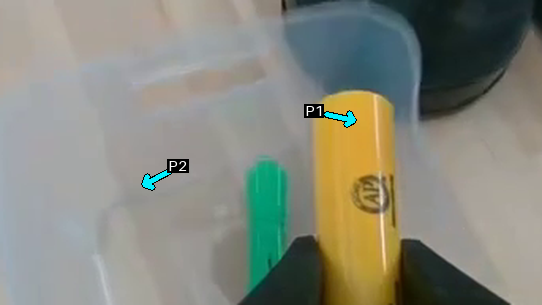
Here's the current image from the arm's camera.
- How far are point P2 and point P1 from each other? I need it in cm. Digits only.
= 15.2
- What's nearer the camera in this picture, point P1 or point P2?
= point P1
